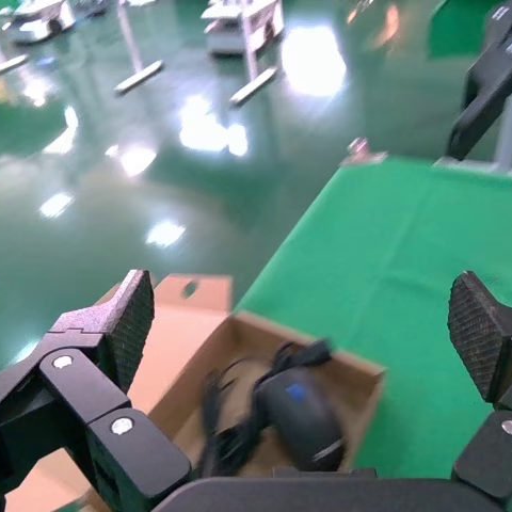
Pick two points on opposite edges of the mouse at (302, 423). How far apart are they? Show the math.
Physical size ≈ 5.3 cm
Opposite edges: (280, 437), (332, 406)
Size in pixels = √((332 - 280)² + (437 - 406)²) = 61 px
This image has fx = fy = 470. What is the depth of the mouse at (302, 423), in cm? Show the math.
Distance = focal length × physical size / size in pixels = 470 × 5.3 / 61 = 40.8 cm
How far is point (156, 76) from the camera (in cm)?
317.2
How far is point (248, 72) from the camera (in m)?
3.067
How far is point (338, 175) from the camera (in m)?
0.783
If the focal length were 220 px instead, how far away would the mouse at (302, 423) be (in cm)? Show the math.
Distance = focal length × physical size / size in pixels = 220 × 5.3 / 61 = 19.1 cm
